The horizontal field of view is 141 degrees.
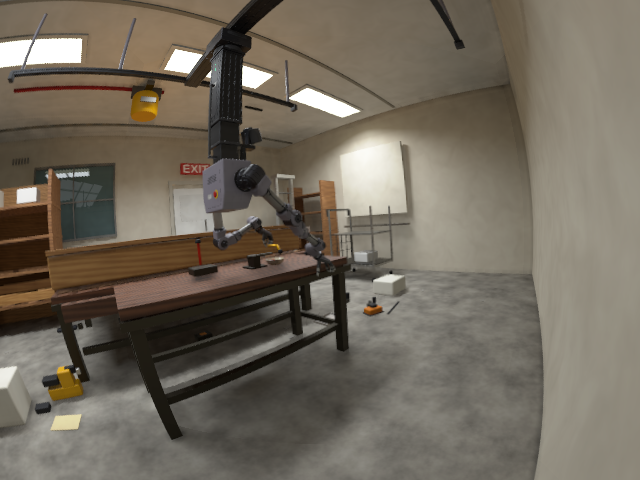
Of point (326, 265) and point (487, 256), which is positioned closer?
point (326, 265)

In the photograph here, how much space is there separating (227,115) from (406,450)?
2.005m

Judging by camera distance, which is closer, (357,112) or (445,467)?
(445,467)

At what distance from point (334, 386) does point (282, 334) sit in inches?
43.11

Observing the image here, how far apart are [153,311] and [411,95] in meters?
5.232

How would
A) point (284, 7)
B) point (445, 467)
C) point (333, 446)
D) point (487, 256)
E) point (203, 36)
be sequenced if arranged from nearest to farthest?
point (445, 467) → point (333, 446) → point (284, 7) → point (203, 36) → point (487, 256)

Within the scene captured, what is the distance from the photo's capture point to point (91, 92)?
7.920 ft

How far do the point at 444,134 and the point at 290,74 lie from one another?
3071 mm

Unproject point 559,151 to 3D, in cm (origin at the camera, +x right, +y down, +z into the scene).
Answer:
(140.1, -51.8, 99.6)

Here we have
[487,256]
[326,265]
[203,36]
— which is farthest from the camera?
[487,256]

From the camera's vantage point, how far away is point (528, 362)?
1.374 metres

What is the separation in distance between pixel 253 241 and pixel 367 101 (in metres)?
3.706

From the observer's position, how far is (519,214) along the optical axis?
3609 mm

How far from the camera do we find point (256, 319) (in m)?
3.082

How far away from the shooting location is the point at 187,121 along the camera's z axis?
456.4 centimetres

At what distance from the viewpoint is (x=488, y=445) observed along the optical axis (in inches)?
32.12

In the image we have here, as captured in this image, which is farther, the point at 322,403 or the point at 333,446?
the point at 322,403

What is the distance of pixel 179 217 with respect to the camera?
17.727ft

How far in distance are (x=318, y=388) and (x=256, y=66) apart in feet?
12.885

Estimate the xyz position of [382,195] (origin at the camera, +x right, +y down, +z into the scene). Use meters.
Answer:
(1.332, -0.948, 5.375)

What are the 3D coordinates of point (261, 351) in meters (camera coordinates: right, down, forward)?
(-0.545, 1.038, 2.226)

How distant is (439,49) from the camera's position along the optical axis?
2705 millimetres

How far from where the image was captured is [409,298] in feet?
11.160
